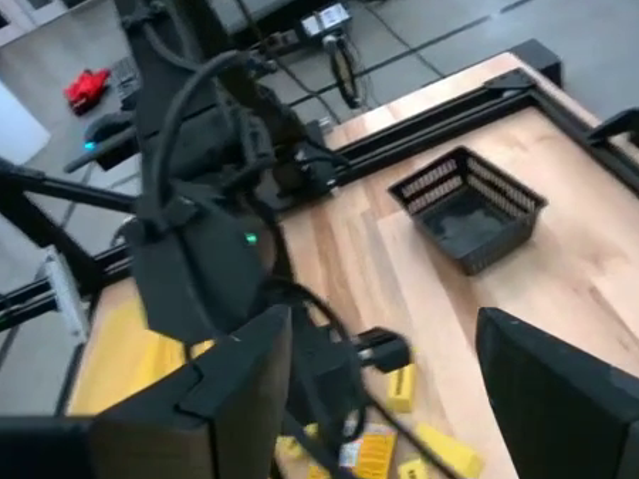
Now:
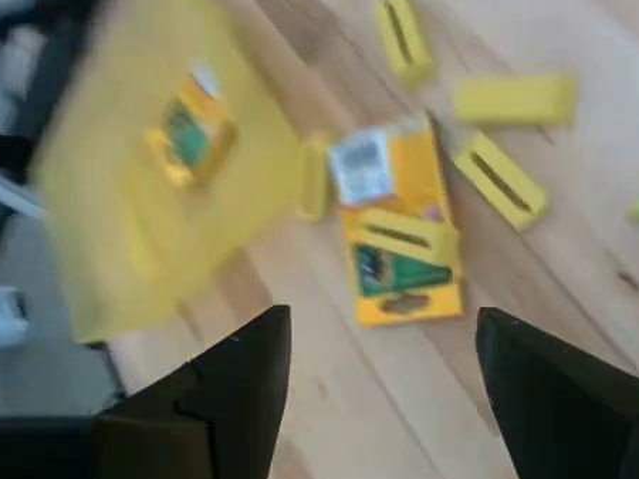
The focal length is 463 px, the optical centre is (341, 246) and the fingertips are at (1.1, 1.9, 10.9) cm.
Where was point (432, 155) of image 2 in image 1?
[386, 456]
